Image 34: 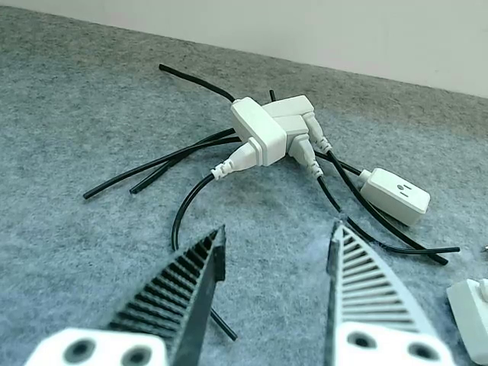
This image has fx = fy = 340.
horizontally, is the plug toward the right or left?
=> right
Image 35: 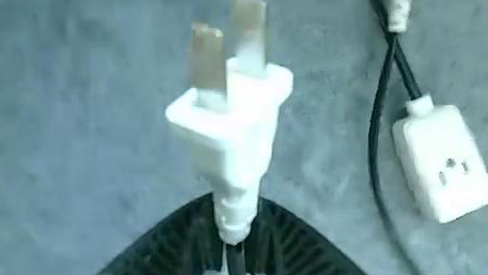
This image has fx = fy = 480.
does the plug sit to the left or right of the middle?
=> right
